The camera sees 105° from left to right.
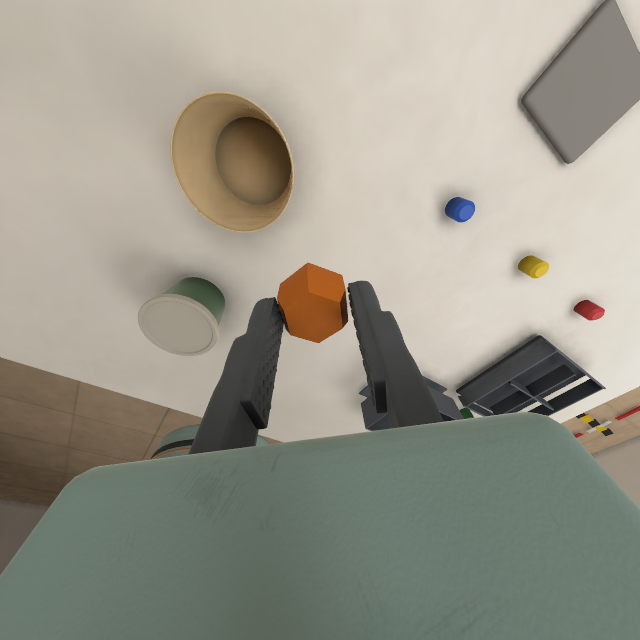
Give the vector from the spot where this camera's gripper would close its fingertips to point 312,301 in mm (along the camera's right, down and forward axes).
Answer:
(0, 9, -31)

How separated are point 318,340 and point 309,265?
0.035 metres

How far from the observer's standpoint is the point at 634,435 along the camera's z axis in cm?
217.7

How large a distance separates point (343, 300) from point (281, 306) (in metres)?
0.027

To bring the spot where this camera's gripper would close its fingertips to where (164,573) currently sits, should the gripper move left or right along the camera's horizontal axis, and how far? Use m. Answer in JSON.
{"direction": "left", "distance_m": 0.017}

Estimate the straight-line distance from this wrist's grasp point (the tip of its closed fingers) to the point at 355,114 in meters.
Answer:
0.229

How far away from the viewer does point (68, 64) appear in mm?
223

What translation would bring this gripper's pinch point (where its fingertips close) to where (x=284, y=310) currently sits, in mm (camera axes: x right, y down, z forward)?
(-12, 13, -29)

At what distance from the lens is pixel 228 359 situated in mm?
87

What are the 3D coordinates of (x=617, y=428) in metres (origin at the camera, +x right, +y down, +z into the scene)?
(2.562, 0.934, 2.098)

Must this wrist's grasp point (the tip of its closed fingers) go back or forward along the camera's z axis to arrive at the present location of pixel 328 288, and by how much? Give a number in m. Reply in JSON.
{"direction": "back", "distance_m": 0.029}

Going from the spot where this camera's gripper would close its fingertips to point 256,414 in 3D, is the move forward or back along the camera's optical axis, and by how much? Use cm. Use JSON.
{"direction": "back", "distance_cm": 5.9}

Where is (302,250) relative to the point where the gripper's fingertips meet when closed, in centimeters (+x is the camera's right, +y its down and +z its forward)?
(-2.1, -7.8, 19.7)

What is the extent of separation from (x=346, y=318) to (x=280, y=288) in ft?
0.113

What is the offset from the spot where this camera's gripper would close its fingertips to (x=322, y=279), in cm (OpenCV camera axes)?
(0.4, -0.1, -2.7)

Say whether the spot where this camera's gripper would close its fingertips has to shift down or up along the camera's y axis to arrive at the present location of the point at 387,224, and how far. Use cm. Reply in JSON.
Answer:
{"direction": "up", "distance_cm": 10.6}

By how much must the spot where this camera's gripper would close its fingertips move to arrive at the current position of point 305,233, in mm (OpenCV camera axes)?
(-16, -96, 184)

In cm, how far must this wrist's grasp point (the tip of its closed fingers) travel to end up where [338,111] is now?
22.7

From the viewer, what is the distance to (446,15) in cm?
21.2

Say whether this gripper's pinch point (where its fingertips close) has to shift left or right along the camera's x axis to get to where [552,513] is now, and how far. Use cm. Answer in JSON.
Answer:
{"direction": "right", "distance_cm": 3.0}
